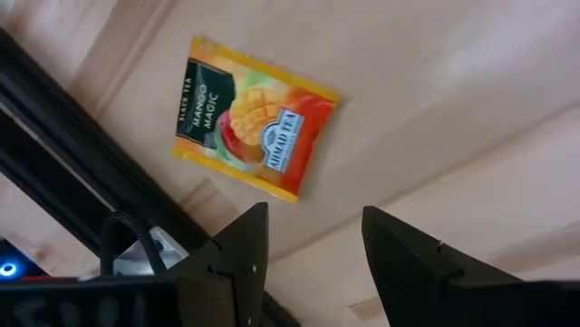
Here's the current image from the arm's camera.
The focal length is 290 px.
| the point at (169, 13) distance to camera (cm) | 16 |
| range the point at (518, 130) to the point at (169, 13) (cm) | 20 |
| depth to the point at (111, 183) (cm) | 19 |
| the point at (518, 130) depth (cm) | 15 |
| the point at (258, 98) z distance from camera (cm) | 17 |
